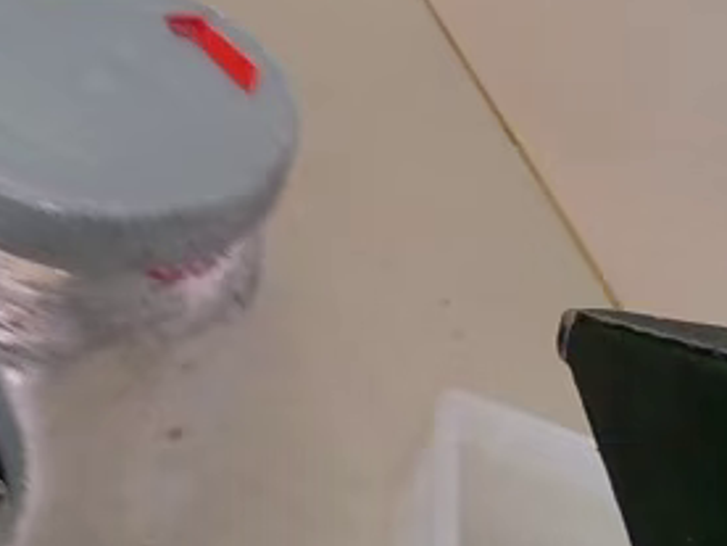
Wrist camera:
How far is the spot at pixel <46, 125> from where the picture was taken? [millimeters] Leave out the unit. 109
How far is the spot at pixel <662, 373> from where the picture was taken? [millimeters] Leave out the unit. 92
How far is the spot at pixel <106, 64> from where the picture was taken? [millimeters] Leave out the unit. 119
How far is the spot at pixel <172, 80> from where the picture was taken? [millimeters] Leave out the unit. 121
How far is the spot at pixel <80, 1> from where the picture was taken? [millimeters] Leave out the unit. 127
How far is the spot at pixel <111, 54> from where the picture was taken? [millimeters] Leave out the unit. 121
